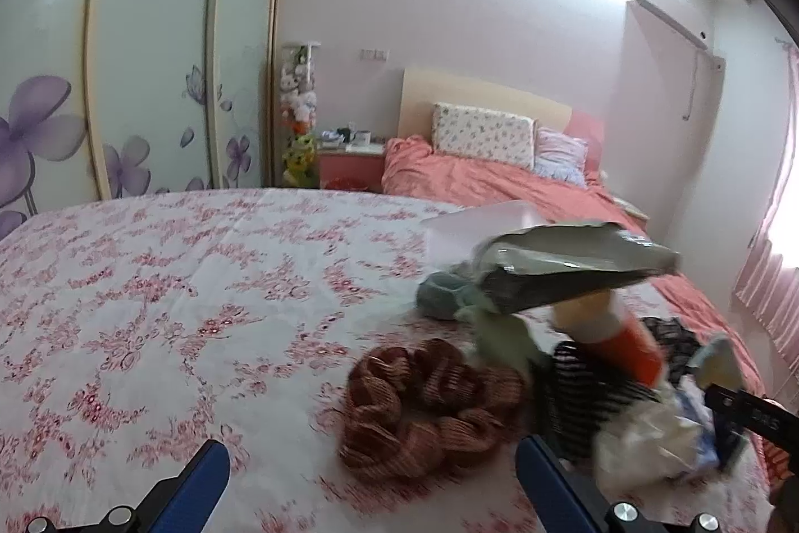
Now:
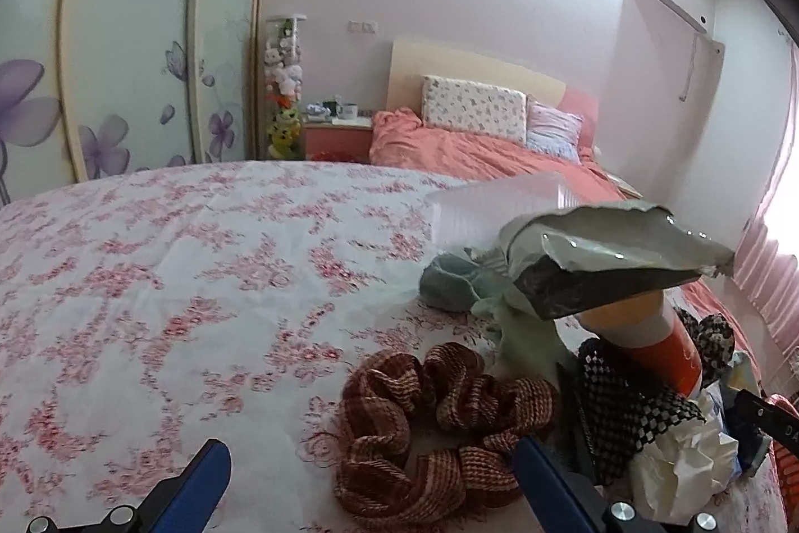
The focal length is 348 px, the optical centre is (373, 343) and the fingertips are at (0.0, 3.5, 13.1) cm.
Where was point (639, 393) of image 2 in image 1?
[603, 383]
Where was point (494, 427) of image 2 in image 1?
[468, 404]
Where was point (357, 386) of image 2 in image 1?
[359, 369]
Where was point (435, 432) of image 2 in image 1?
[422, 409]
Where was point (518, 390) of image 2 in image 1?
[489, 375]
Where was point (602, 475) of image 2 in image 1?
[568, 453]
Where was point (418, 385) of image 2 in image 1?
[407, 369]
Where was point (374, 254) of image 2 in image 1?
[379, 272]
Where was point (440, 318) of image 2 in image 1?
[433, 325]
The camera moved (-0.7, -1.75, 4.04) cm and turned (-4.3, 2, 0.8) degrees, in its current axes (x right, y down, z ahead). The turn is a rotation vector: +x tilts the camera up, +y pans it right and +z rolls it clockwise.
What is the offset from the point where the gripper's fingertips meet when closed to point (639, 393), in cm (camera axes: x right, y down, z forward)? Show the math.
Same point in image 1: (603, 383)
Lens distortion: too large to triangulate
Depth ≈ 13.6 cm
Right of the camera ≈ 13.4 cm
Down from the camera ≈ 2.6 cm
From the fingertips = (right, down, depth) − fingertips = (13.4, 2.6, 13.6) − (0.0, 3.5, 13.1) = (13.4, -0.9, 0.5) cm
Would closing now pinch that exact spot? no
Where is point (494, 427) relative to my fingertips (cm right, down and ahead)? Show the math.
Same point in image 1: (468, 404)
Lens distortion: small
With the camera's turn undone = (468, 404) rotated by (4.3, -2, -0.8) degrees = (455, 376)
Shift in y = 376 − 427 = -51 px
Pixels from centre = 376 − 343 = 33 px
Depth = (focal length × move down − pixels from centre × move ahead) / shift = (348 × (-1.75) − 33 × 4.04) / (-51) = (-609 − 133.32) / (-51) = -742.32 / (-51) = 14.6 cm
Right of the camera ≈ 5.4 cm
Down from the camera ≈ 3.8 cm
From the fingertips = (right, down, depth) − fingertips = (5.4, 3.8, 14.6) − (0.0, 3.5, 13.1) = (5.4, 0.3, 1.5) cm
Would closing now pinch that exact spot? no
